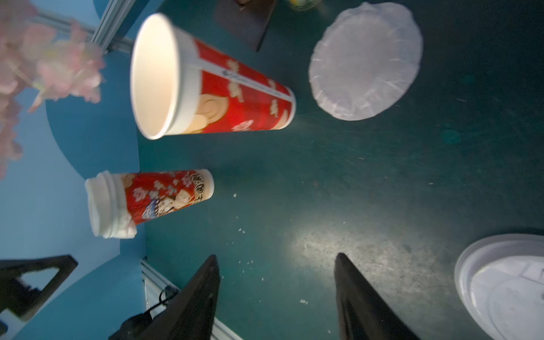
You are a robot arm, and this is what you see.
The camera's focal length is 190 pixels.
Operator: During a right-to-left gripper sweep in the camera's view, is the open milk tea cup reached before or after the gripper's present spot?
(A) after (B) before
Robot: (A)
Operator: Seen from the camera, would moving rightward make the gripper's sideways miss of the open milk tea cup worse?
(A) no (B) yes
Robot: (B)
